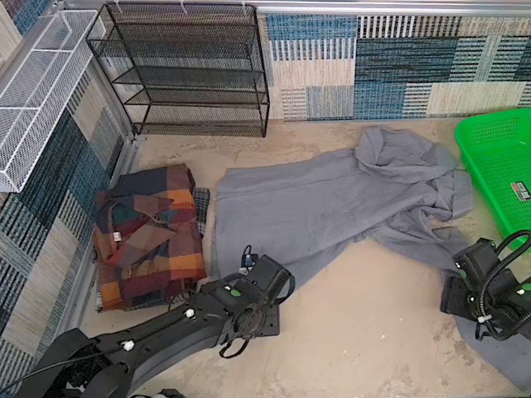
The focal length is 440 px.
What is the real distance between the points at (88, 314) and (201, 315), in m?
0.50
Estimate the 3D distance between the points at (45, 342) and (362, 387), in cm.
64.1
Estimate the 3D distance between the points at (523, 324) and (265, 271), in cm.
38.2
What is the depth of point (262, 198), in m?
1.07
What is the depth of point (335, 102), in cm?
122.1
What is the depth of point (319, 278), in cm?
95.2
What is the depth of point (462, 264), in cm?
70.5
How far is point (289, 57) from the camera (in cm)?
111.8
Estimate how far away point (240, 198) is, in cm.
107.5
